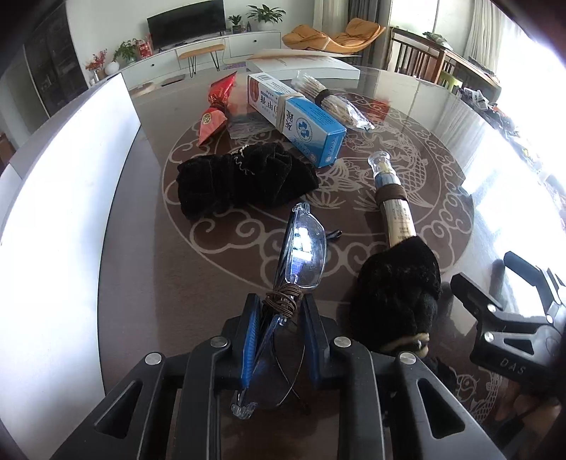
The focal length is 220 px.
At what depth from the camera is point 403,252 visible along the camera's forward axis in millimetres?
107

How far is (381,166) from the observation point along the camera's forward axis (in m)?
0.159

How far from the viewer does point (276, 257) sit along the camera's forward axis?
146mm

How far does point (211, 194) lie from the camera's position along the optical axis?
0.137 metres

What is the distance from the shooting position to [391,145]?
0.212 m

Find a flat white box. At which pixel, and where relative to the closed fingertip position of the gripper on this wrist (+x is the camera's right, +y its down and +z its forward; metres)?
[304,65], offset (0.051, -0.369, 0.171)

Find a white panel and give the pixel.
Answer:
(60, 198)

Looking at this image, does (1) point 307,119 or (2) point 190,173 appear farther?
(1) point 307,119

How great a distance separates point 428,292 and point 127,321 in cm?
19.2

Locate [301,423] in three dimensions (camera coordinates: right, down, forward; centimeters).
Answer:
(1.4, 10.4, 9.6)

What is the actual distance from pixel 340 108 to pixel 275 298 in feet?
0.717

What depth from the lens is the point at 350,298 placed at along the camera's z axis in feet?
0.432

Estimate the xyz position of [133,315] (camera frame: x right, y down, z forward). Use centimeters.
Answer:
(-10.2, 4.9, 12.6)

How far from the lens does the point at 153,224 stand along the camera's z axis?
16.1 centimetres

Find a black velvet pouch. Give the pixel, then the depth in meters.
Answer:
(396,297), 0.095 meters

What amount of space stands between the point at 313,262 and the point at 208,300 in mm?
70

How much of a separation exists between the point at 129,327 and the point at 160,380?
3.70 inches

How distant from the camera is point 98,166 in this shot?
147 mm

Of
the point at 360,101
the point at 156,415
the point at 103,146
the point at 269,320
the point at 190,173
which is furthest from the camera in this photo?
the point at 360,101

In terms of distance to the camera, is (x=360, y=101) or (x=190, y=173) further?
(x=360, y=101)

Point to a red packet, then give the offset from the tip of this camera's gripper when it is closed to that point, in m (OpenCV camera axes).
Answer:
(216, 106), offset (-0.069, -0.193, 0.074)

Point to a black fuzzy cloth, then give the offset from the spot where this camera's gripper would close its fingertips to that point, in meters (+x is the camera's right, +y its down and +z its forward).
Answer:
(244, 180), offset (-0.022, -0.080, 0.015)

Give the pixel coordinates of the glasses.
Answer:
(302, 253)
